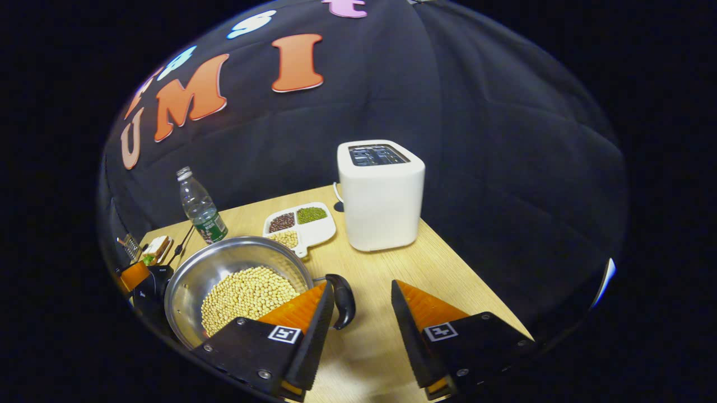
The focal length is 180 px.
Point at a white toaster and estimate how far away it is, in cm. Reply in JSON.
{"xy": [382, 171], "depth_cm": 22.9}
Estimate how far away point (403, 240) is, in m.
0.289
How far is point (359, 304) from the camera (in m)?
0.215
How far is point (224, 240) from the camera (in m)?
0.243
